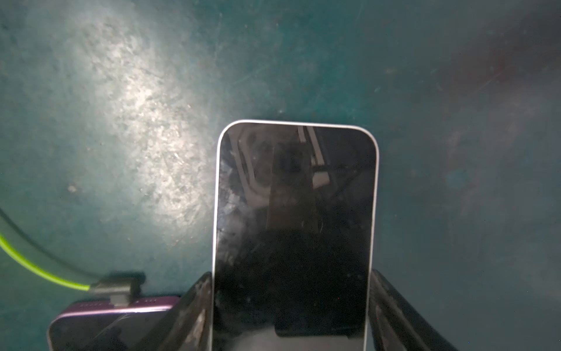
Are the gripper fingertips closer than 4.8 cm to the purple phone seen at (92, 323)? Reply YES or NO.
NO.
